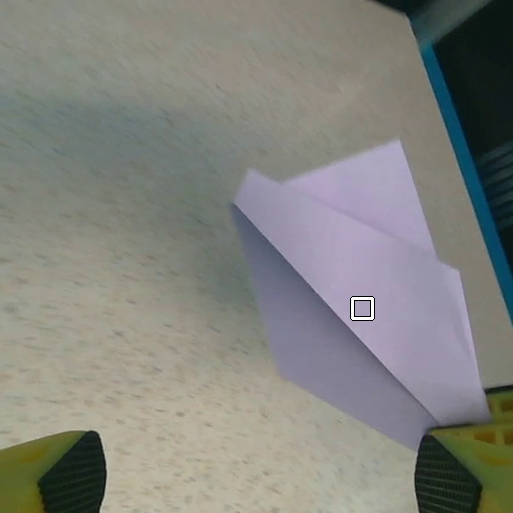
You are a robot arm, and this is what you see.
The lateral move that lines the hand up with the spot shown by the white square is 4.6 cm right.
